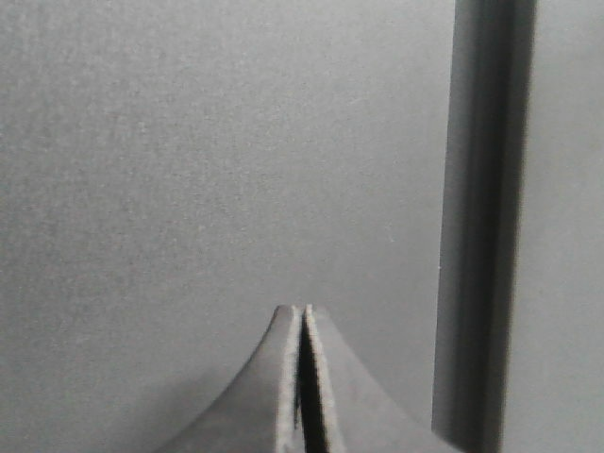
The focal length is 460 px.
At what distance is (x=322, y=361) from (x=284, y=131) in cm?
13.0

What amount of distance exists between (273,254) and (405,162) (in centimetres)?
9.6

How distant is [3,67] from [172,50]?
5.3 cm

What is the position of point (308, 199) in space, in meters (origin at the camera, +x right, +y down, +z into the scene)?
(0.003, -0.004, 0.215)

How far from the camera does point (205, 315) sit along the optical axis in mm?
187

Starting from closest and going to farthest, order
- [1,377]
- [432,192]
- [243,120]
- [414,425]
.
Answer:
1. [414,425]
2. [1,377]
3. [243,120]
4. [432,192]

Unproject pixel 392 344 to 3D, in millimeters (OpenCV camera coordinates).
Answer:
(53, 81, 277)

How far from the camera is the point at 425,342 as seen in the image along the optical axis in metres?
0.31

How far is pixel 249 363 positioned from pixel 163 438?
0.12 m

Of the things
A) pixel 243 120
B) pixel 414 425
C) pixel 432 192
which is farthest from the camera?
pixel 432 192

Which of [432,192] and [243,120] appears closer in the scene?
[243,120]

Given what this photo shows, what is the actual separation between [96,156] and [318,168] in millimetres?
97

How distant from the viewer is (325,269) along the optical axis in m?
0.23

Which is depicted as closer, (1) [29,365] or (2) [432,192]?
(1) [29,365]

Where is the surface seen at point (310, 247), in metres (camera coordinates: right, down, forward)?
(0.004, 0.019, 0.219)

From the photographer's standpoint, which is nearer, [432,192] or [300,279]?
[300,279]

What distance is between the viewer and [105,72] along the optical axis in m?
0.15

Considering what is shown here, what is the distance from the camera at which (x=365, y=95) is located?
0.745ft

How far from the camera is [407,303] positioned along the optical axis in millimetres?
281

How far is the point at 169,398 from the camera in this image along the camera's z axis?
0.18 m

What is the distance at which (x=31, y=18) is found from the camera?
0.14 metres

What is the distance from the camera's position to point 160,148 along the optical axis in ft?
0.55

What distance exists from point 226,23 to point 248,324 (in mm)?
123
